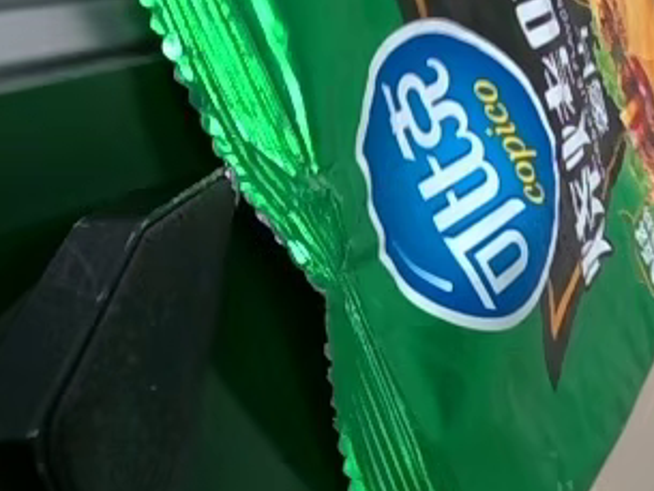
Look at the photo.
viewer distance to the spot at (292, 46)	4.0 inches
distance camera to the spot at (56, 440)	2.6 inches
distance from camera to the spot at (256, 249)	4.1 inches
the spot at (449, 464) distance from viewpoint	4.4 inches
the spot at (230, 423) z-depth	3.9 inches
